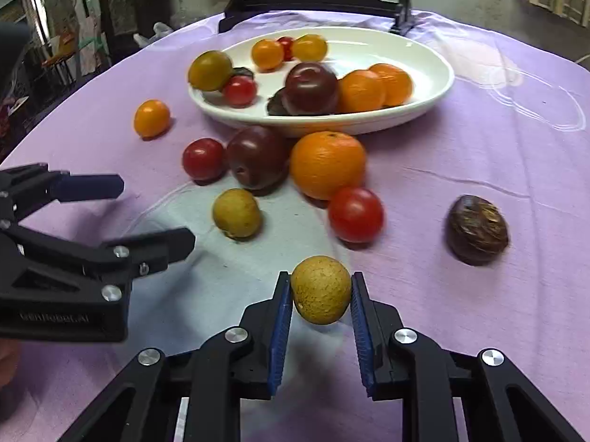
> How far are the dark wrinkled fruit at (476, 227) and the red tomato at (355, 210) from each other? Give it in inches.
2.6 inches
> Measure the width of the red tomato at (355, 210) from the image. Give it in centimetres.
2.9 centimetres
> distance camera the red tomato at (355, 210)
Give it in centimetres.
14.6 centimetres
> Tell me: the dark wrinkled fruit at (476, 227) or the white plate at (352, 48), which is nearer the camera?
the dark wrinkled fruit
